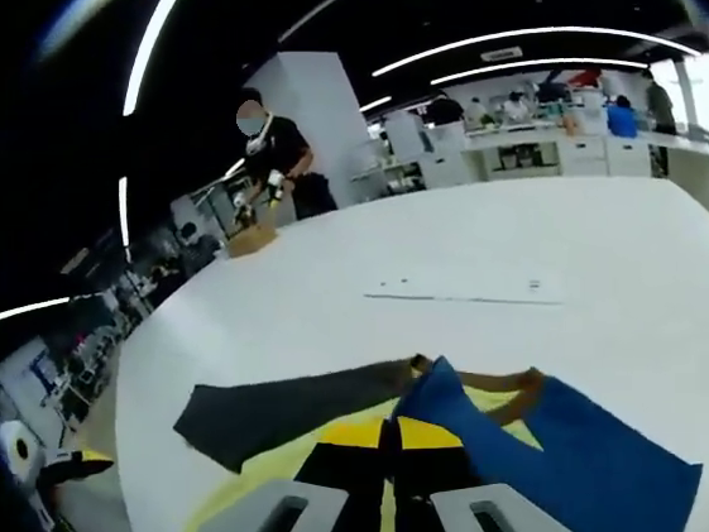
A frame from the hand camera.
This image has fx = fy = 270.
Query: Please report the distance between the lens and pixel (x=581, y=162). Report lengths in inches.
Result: The depth is 52.8in.
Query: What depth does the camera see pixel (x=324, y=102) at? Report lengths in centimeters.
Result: I'd estimate 265.7cm.
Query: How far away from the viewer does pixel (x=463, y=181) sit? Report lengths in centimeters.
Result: Its depth is about 203.8cm.
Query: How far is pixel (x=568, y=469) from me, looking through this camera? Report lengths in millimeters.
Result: It's roughly 95mm from the lens.
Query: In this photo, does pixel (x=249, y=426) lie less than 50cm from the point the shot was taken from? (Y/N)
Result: Y
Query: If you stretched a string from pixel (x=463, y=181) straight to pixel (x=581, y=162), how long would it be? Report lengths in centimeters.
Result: Estimated: 102.6cm.
